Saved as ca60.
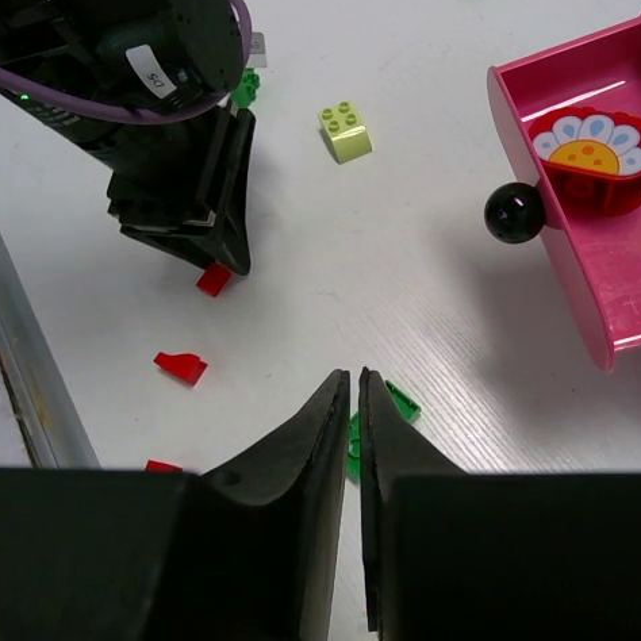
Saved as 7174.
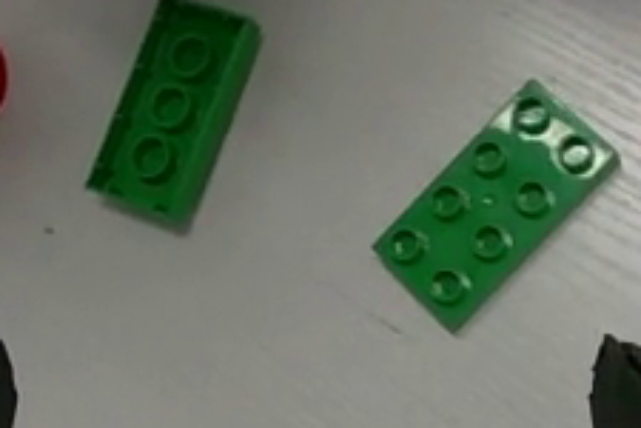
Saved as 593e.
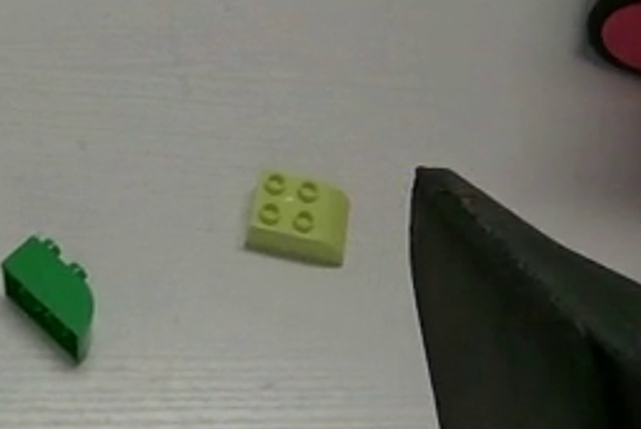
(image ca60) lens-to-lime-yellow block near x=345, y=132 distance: 45.5 centimeters
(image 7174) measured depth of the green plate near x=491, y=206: 29.8 centimeters
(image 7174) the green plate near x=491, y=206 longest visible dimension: 6.4 centimeters
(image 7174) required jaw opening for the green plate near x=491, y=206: 3.3 centimeters
